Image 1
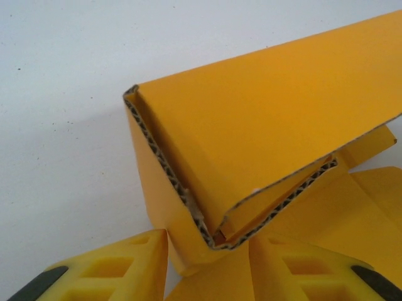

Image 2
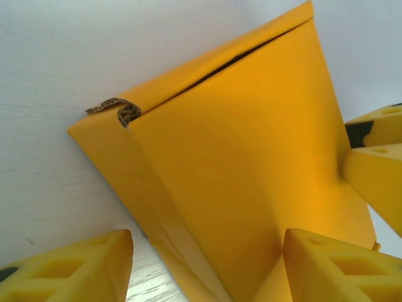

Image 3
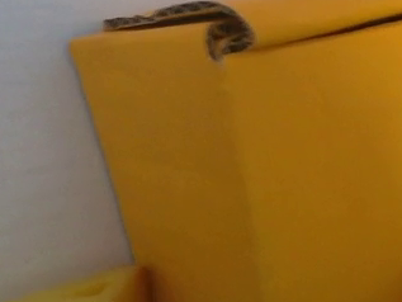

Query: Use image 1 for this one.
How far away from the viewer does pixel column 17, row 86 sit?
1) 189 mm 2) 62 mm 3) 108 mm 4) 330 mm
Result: 1
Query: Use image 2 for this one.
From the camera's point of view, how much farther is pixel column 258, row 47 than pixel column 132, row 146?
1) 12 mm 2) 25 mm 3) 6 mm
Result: 2
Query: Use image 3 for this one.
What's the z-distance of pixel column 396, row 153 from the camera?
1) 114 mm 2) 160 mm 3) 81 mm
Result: 3
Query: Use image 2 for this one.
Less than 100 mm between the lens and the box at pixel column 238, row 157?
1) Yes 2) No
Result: 1
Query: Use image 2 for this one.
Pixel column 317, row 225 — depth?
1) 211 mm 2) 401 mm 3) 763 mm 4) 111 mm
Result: 4
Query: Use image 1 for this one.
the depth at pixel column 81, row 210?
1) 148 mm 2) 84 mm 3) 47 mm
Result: 1
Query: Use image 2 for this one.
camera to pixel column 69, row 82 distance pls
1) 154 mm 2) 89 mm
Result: 2
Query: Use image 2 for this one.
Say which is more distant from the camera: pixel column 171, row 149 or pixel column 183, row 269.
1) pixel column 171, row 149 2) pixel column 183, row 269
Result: 2
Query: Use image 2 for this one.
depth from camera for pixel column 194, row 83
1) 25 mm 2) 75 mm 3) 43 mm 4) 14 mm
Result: 2
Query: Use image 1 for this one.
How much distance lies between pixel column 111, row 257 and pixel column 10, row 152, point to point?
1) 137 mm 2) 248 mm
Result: 1
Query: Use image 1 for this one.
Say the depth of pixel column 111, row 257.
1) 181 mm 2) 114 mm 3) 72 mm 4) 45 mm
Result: 3
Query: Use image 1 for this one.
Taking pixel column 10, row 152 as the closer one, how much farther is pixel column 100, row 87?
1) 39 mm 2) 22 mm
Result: 1
